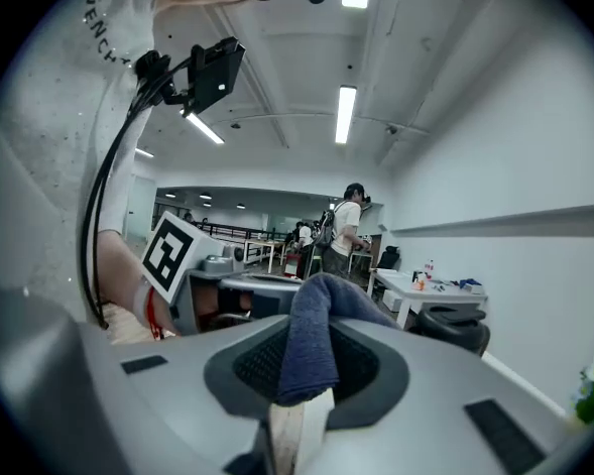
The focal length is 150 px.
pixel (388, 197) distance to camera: 11.0 feet
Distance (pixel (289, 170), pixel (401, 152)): 8.6 feet
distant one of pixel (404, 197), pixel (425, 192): pixel (404, 197)
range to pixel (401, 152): 8.4 feet
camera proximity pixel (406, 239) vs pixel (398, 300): pixel (398, 300)
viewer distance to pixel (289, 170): 12.1 feet
